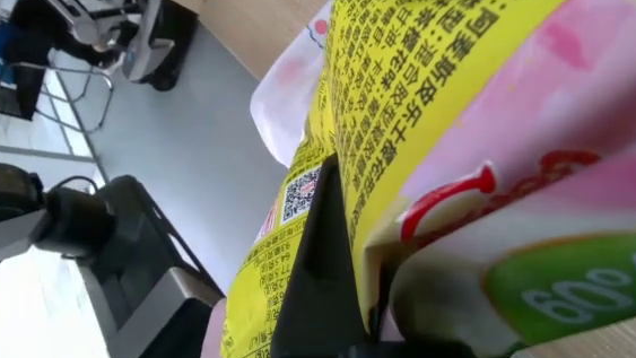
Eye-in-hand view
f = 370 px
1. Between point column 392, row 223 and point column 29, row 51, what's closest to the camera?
It's point column 392, row 223.
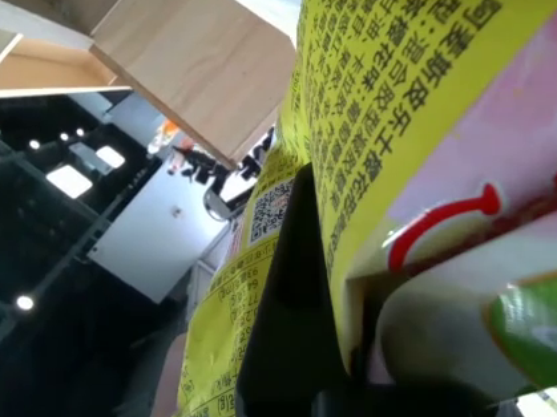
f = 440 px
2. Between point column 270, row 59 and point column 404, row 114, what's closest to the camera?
It's point column 404, row 114.
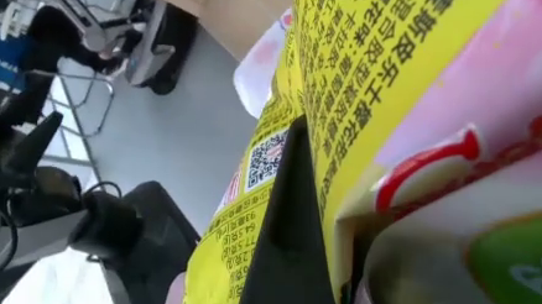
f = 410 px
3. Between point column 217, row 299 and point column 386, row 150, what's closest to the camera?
It's point column 386, row 150.
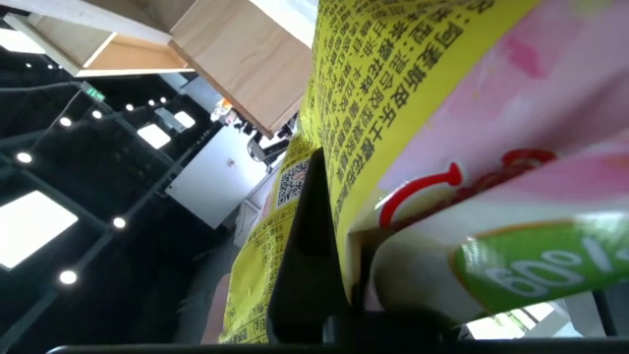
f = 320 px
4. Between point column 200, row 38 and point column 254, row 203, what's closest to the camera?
It's point column 200, row 38.
